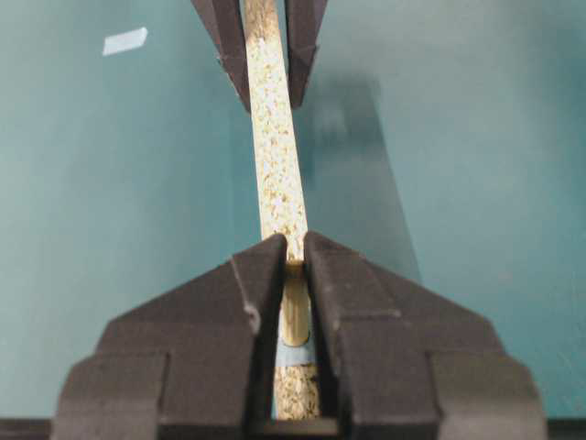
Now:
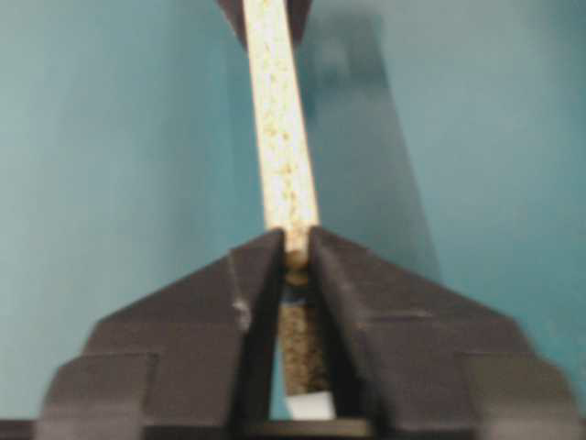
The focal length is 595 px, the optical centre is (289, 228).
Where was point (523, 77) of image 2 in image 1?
[520, 224]
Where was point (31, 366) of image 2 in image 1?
out of view
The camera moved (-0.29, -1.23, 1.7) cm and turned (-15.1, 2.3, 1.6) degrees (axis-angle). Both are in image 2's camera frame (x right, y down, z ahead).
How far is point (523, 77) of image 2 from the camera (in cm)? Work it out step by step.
In image 1: (520, 224)
Lens distortion: small
With the camera's turn undone = (520, 224) rotated by (15.1, -2.3, -1.6) degrees = (499, 58)
Parallax in x = 499 - 523 = -24 px
Pixels from centre = 499 - 289 = 210 px
Depth = (focal length * move right - pixels from centre * move ahead) / parallax = (595 * (-0.29) - 210 * 1.7) / (-24) = (-172.55 - 357) / (-24) = -529.55 / (-24) = 22.1 cm
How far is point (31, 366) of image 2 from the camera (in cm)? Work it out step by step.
In image 1: out of view, so can't triangulate
Estimated depth ≈ 21.6 cm
